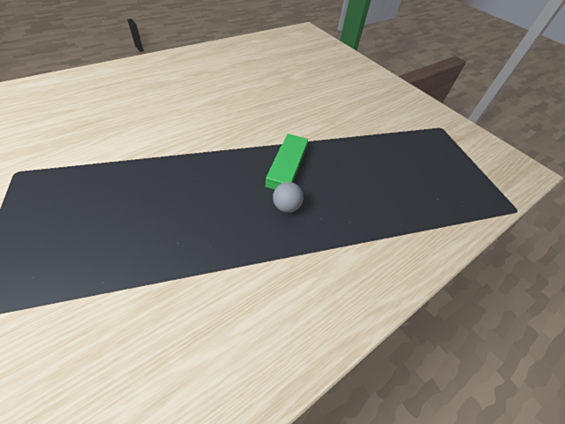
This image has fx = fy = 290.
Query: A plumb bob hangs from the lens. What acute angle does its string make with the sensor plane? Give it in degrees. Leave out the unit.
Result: 52
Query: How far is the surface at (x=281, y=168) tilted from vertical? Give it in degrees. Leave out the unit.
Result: 90
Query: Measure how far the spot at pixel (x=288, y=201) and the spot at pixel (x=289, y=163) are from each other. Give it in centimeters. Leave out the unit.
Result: 8
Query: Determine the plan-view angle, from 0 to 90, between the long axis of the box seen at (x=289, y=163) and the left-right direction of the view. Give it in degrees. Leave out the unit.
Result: 73
